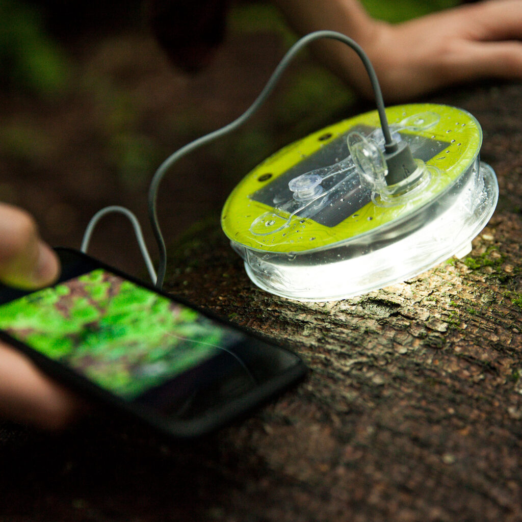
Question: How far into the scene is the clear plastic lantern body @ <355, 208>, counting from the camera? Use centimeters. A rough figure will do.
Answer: 36 cm.

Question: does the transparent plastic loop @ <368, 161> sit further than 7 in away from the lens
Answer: Yes.

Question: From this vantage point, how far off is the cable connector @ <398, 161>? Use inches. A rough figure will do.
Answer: Looks like 14 in.

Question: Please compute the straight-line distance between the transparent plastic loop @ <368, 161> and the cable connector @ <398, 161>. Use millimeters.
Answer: About 14 mm apart.

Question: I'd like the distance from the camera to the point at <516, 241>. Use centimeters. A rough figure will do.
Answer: Roughly 38 cm.

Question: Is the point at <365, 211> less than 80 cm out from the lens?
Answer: Yes.

